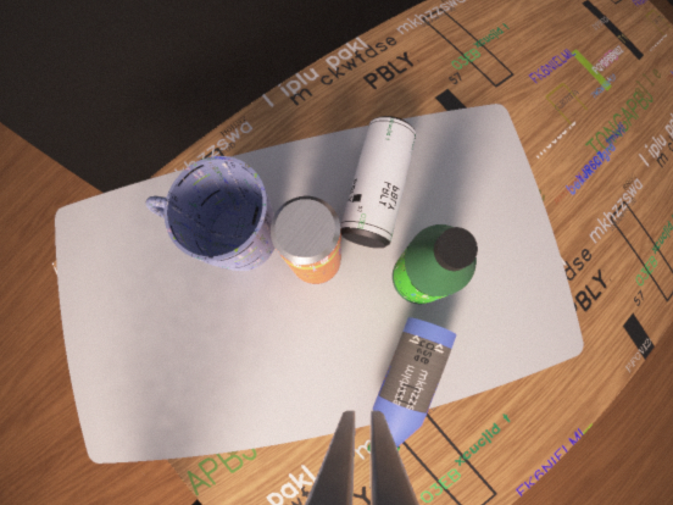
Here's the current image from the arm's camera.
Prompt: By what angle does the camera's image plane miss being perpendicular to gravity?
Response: Around 11°.

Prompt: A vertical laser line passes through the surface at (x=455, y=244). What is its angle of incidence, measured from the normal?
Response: Around 0°.

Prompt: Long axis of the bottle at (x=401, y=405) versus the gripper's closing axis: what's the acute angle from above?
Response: Around 70°.

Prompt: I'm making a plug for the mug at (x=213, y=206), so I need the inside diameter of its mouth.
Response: Around 9 cm.

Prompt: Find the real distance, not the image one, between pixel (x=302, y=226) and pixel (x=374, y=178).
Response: Around 12 cm.

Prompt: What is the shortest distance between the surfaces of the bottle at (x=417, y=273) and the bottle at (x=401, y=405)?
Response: Around 2 cm.

